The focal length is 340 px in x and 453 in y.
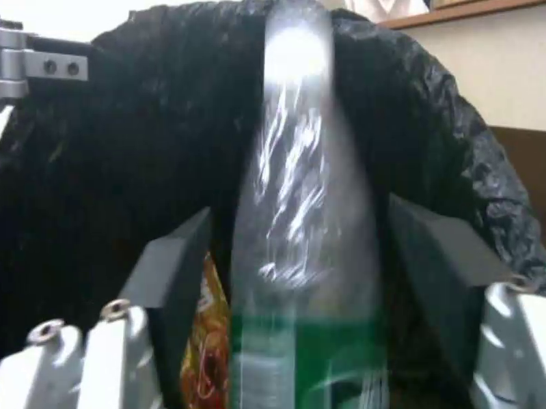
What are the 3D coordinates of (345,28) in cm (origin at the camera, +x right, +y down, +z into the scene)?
(4.1, -7.5, 18.7)

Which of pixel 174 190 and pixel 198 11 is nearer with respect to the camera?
pixel 198 11

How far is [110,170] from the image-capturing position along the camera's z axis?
0.23 m

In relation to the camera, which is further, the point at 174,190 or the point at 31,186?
the point at 174,190

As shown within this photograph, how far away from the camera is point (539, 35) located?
0.51 metres

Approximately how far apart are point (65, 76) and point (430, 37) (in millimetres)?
675

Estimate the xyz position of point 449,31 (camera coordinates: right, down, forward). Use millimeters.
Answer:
(338, -249, 626)

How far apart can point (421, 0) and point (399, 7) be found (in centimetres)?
11.1

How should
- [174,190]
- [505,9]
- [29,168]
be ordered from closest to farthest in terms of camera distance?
[29,168] → [174,190] → [505,9]

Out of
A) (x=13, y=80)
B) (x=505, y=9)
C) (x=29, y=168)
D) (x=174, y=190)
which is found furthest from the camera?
(x=505, y=9)

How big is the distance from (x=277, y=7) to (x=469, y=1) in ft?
1.95

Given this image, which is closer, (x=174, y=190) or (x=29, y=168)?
(x=29, y=168)

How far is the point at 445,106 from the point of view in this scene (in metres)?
0.17

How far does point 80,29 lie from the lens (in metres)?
0.53

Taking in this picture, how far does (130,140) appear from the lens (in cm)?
22.3

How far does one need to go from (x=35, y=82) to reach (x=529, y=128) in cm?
66.4

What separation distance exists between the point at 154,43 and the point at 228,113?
0.06 meters

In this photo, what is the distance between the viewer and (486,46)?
57.4 centimetres

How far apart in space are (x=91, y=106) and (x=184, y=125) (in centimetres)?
5.7

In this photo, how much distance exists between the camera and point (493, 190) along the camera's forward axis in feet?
0.52

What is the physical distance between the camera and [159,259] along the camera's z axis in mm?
94

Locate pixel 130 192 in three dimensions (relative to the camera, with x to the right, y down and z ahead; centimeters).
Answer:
(-10.0, -0.7, 23.7)

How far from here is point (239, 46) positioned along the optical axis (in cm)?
21.2
